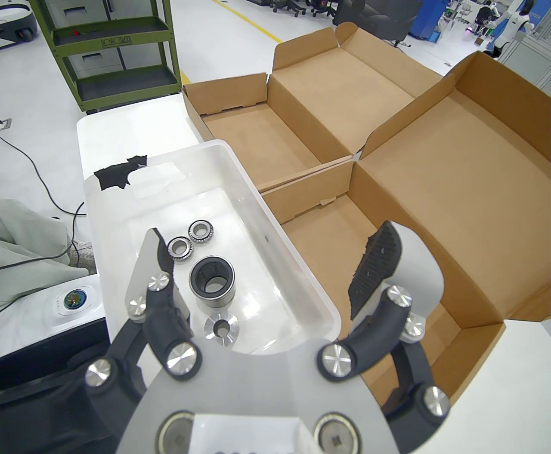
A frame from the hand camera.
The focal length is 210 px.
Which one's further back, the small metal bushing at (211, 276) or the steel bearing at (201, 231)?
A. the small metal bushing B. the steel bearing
B
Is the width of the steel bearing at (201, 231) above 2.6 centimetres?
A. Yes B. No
A
